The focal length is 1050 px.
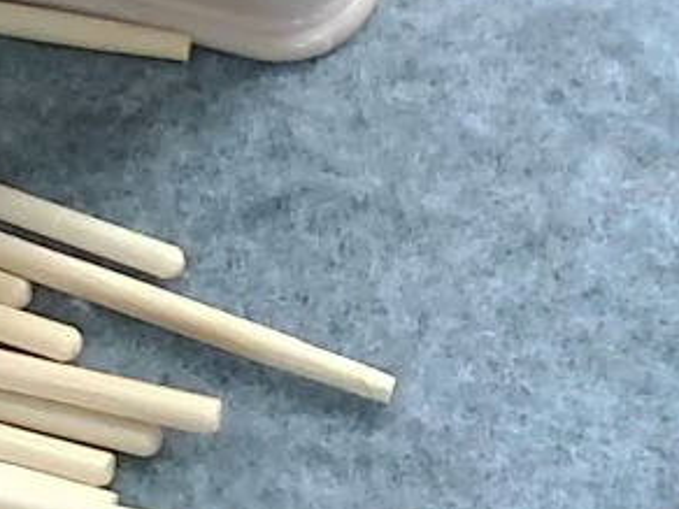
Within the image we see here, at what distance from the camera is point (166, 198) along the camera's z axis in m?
0.18

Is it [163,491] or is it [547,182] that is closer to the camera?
[163,491]

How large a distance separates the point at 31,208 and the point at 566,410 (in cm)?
9.1

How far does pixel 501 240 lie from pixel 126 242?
61mm

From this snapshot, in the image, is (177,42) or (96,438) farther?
(177,42)

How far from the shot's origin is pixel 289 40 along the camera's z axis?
0.613 ft

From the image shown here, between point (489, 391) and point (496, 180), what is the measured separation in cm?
3.8

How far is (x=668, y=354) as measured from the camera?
167mm

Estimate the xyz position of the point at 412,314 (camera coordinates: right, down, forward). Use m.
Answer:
(0.012, 0.010, 0.170)

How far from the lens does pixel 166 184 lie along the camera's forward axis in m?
0.18

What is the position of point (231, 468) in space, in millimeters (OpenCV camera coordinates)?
(-17, 33, 159)

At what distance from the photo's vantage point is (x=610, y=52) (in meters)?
0.19

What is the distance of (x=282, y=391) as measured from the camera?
0.539 ft

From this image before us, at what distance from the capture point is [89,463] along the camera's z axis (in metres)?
0.15

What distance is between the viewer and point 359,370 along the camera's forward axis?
0.16m

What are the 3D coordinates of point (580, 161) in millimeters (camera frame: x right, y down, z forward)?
(41, -16, 182)

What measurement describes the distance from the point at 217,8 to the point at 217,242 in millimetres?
41

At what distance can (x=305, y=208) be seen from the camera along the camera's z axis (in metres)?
0.18

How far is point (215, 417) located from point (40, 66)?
0.244 ft

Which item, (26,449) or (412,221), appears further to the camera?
(412,221)
